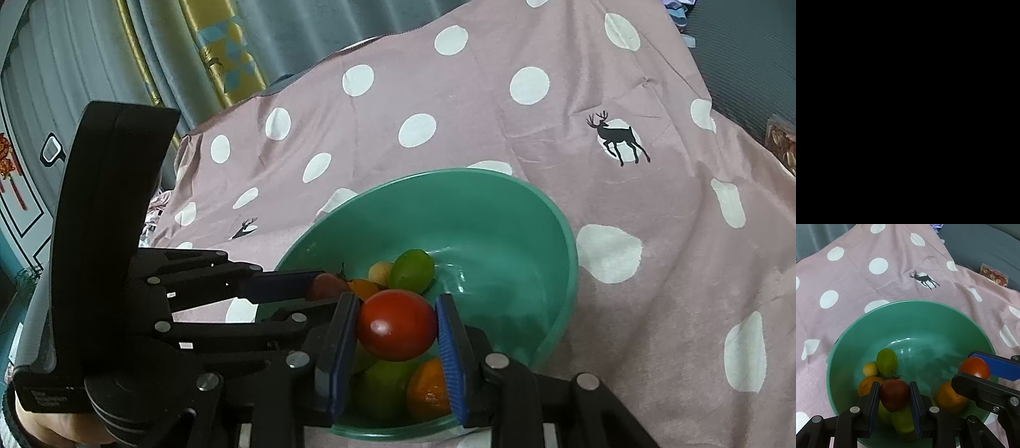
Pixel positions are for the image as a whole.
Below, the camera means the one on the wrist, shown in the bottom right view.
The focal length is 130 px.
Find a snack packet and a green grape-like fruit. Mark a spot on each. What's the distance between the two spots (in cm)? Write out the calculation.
Snack packet: pixel (994, 275), depth ≈ 31.4 cm
Green grape-like fruit: pixel (887, 361), depth ≈ 19.3 cm
Difference in the image plane ≈ 48.6 cm
Depth difference = 31.4 - 19.3 = 12.1 cm
Total distance = √(difference in the image plane² + depth difference²) = √(48.6² + 12.1²) = 50.1 cm
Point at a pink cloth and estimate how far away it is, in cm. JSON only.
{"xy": [833, 277], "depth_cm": 35.7}
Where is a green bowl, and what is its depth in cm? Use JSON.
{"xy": [928, 334], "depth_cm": 22.2}
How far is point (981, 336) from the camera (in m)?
0.141
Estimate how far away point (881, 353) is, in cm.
19.8
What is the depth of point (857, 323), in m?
0.181
